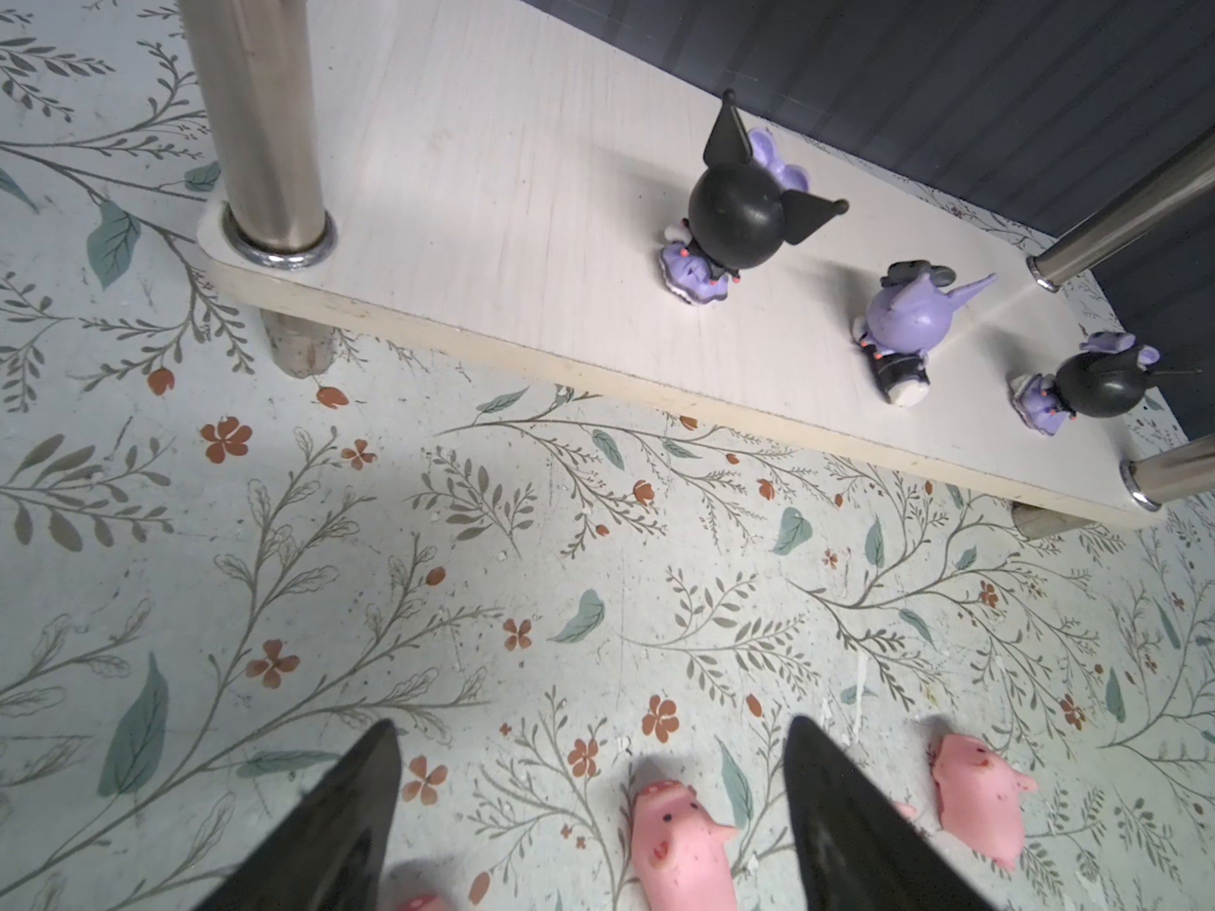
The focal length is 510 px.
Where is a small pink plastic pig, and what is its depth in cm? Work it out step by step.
Location: (679, 855)
Edge pixels: (631, 845), (724, 845)
Apparent span = 724 - 631 = 93 px
Real span ≈ 3.2 cm
Depth = focal length · real span / apparent span = 510 · 3.2 / 93 = 17.5 cm
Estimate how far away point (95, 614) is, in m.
0.158
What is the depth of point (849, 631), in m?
0.266
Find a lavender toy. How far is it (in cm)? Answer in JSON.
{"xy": [1099, 381], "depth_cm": 25.4}
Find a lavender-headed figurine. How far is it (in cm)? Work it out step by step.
Location: (902, 327)
Edge pixels: (874, 297), (942, 338)
Apparent span = √((942 - 874)² + (338 - 297)²) = 79 px
Real span ≈ 3.4 cm
Depth = focal length · real span / apparent span = 510 · 3.4 / 79 = 21.9 cm
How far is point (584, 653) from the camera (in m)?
0.210
